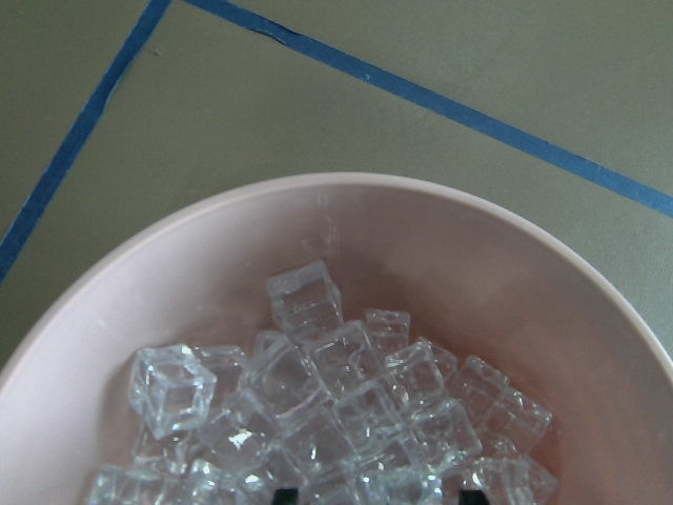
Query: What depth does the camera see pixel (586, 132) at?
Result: 0.25 m
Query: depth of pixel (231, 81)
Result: 0.25 m
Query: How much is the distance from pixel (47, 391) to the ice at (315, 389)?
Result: 0.09 m
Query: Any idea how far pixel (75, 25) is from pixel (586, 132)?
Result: 0.27 m
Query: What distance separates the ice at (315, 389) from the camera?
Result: 0.18 m
